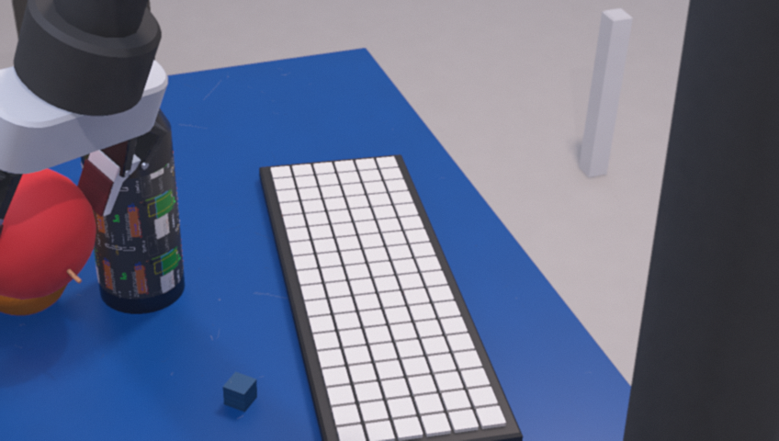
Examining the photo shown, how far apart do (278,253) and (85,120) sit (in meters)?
0.341

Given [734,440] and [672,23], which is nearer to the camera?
[734,440]

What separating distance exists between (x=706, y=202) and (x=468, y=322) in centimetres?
57.6

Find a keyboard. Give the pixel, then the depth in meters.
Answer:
(379, 308), 0.862 meters

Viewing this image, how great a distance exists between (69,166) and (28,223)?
405mm

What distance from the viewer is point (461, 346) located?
2.715 feet

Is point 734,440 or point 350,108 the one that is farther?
point 350,108

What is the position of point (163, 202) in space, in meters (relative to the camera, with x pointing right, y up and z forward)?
(-0.162, 0.013, 0.830)

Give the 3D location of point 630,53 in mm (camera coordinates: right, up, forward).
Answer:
(642, 444, 3069)

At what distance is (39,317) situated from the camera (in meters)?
0.865

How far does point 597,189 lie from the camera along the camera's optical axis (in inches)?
99.25

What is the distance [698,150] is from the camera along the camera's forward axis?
281mm

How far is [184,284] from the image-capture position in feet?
2.942

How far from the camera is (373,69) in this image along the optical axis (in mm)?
1209

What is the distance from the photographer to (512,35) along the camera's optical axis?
123.53 inches

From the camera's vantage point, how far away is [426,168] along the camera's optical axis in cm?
105.3

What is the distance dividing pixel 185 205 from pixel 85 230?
32.3 centimetres

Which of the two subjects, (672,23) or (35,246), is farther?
(672,23)
